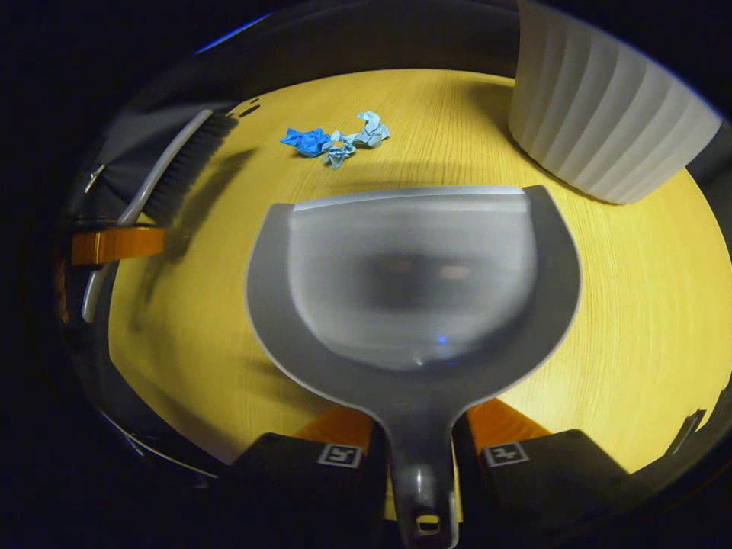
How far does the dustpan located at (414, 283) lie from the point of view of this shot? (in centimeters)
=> 15.0 centimeters
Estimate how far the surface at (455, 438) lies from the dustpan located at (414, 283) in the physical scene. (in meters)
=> 0.104 meters
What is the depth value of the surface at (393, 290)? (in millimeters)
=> 152 millimeters
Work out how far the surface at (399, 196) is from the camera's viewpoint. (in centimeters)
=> 16.1 centimeters
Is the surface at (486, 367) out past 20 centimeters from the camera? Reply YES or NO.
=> NO
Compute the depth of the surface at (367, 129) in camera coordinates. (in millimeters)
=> 176 millimeters
